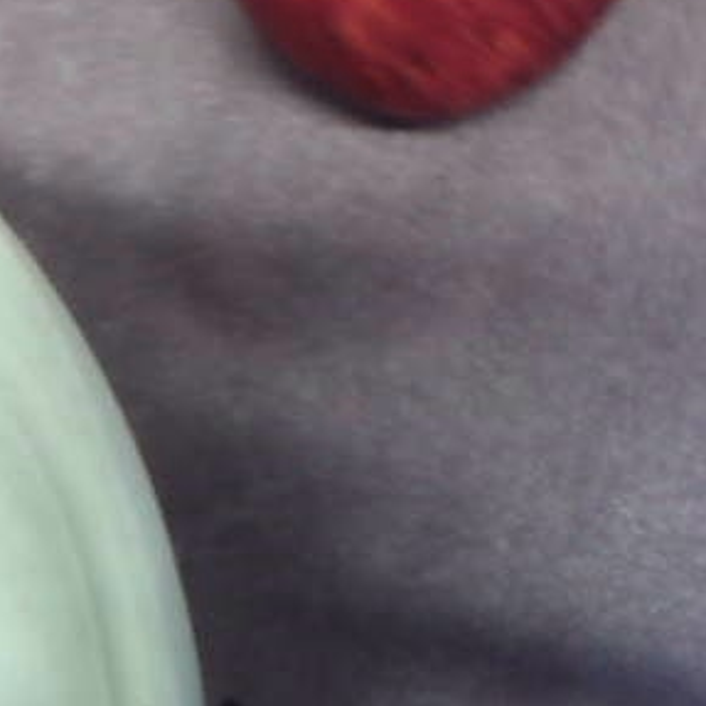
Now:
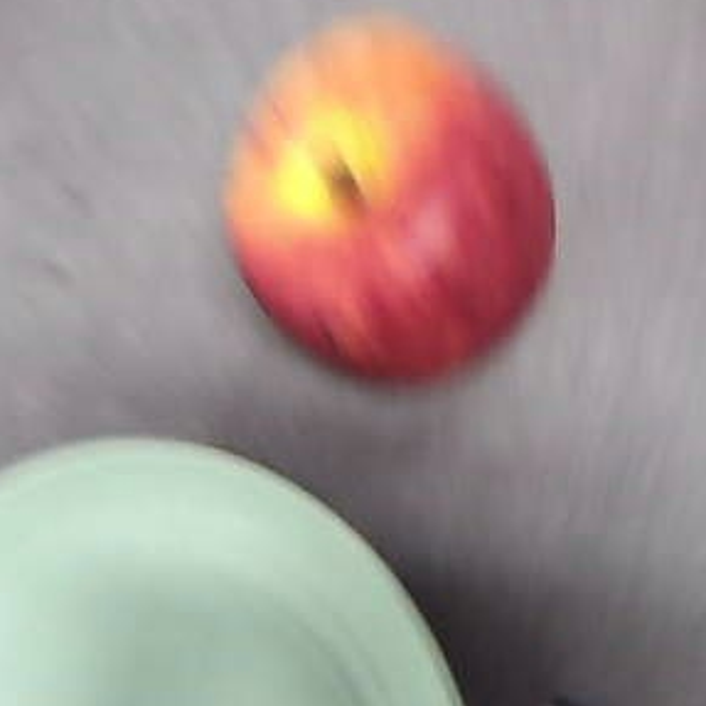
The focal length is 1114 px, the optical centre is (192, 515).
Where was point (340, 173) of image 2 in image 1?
out of view
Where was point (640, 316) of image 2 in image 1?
out of view
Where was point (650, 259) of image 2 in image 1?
out of view
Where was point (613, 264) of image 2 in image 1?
out of view
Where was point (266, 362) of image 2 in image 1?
[241, 96]
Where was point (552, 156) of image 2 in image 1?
out of view
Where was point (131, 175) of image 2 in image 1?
out of view
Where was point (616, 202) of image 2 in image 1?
out of view
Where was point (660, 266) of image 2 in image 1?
out of view
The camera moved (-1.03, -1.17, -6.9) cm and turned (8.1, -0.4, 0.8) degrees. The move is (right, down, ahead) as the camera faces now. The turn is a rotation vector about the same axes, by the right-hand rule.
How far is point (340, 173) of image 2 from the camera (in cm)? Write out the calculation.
Match in image 1: out of view, so can't triangulate
Depth by eye ≈ 25.1 cm
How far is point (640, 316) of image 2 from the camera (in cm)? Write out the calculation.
Match in image 1: out of view, so can't triangulate
Depth by eye ≈ 27.8 cm
